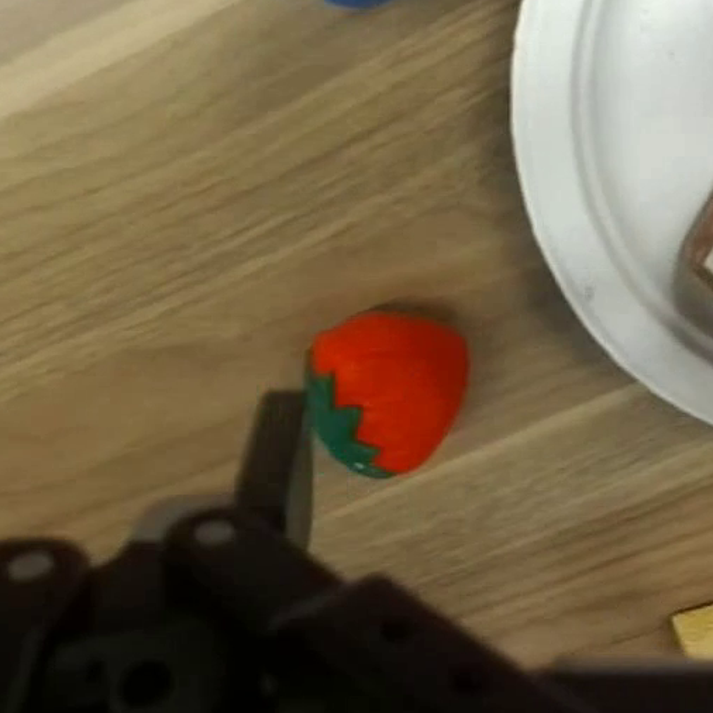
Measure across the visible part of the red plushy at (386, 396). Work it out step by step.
Actual size ≈ 4.6 cm
Opposite edges: (386, 310), (386, 478)
Apparent size = 478 - 310 = 168 px
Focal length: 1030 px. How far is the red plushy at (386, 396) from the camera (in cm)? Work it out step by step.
Depth = focal length × actual size / apparent size = 1030 × 4.6 / 168 = 28.2 cm
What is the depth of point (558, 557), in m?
0.342
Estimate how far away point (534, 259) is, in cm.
30.5
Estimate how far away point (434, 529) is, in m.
0.336
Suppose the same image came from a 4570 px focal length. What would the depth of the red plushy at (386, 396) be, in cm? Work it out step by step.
Depth = focal length × actual size / apparent size = 4570 × 4.6 / 168 = 125.1 cm
